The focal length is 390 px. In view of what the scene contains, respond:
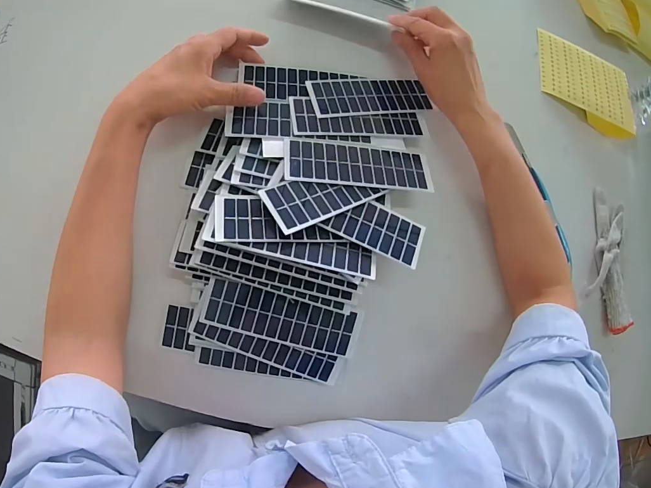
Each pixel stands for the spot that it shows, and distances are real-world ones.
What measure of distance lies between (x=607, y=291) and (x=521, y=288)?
7.43 inches

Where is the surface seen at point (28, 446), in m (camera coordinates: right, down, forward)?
(-0.166, 0.123, 0.156)

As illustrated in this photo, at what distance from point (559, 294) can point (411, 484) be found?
25.6 centimetres

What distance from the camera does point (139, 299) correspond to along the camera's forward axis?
12.84 inches

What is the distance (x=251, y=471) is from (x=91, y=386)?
124 mm

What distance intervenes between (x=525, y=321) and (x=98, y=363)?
0.34 m

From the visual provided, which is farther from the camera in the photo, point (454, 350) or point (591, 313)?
point (591, 313)

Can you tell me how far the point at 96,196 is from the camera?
0.26 meters

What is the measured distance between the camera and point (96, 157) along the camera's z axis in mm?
257

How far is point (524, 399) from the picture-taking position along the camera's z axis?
0.21 meters

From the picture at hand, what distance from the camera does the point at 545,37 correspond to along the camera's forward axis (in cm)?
43.3

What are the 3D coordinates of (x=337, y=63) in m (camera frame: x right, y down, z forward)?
(0.018, -0.185, 0.374)

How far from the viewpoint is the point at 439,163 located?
0.38 meters

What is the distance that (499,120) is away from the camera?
0.34 meters

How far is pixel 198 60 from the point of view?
28.7 cm

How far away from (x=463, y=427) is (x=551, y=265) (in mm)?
217

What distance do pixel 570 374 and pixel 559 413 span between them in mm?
45

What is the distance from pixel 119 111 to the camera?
0.26m

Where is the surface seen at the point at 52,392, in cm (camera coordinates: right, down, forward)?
(-18.1, 10.5, 20.5)

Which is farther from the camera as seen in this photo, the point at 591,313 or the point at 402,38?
the point at 591,313
